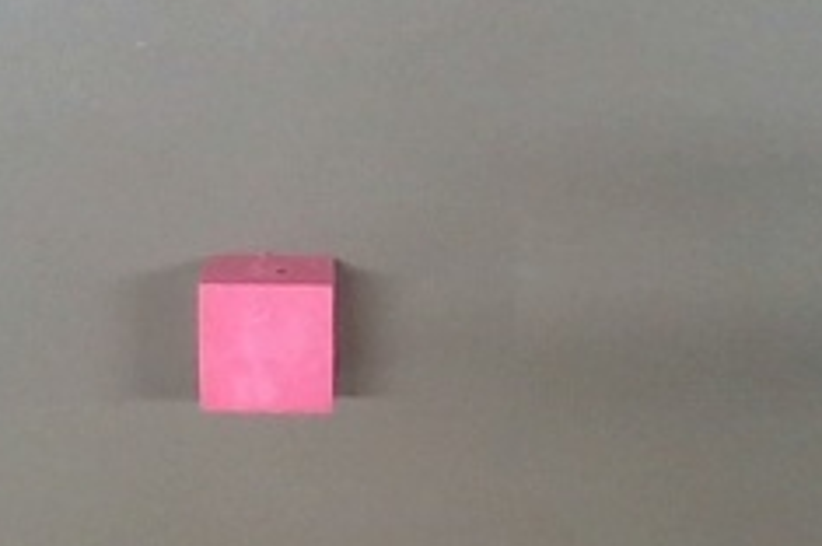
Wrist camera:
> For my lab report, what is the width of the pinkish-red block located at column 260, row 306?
about 2.3in
